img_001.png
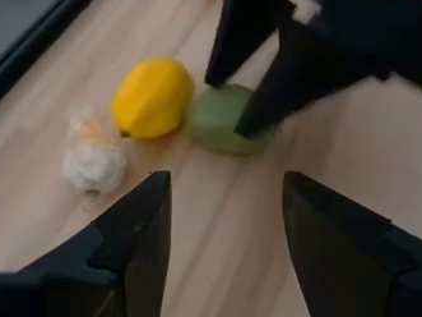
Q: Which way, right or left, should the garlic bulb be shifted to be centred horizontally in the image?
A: right
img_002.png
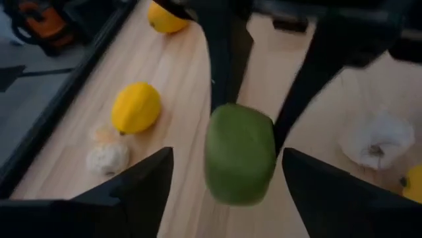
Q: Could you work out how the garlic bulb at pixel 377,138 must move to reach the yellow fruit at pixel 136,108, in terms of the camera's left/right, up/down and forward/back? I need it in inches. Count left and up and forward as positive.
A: 7.6, 1.0, 3.3
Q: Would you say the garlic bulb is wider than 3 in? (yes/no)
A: no
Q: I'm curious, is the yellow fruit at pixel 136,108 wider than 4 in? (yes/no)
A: no
